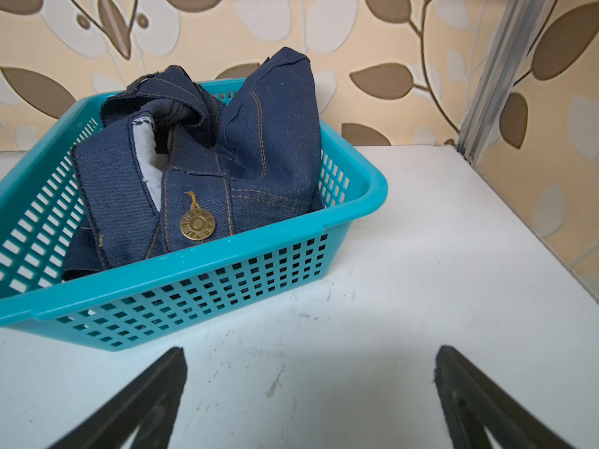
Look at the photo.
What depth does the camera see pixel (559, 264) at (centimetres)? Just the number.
24.9
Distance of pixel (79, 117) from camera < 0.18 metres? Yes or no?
no
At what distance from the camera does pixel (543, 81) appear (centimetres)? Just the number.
32.7
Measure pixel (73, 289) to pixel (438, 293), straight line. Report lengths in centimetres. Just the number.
25.9
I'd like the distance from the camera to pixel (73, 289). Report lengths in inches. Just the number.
4.8
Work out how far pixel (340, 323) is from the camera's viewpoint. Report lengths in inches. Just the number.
8.4
